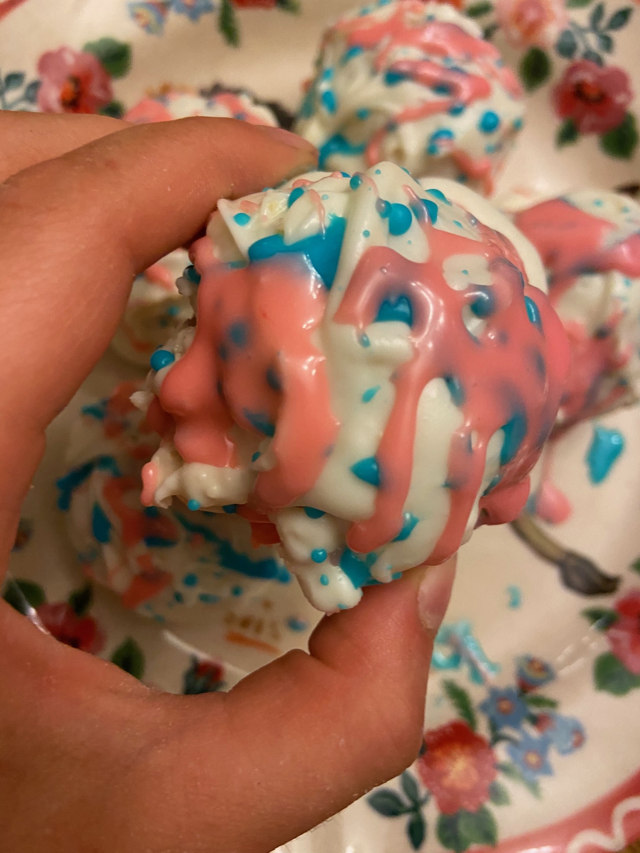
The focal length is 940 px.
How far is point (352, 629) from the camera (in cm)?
13.8
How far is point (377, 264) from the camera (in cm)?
11.8
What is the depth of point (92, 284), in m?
0.126
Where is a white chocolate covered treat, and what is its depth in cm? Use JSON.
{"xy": [358, 375], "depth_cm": 11.8}
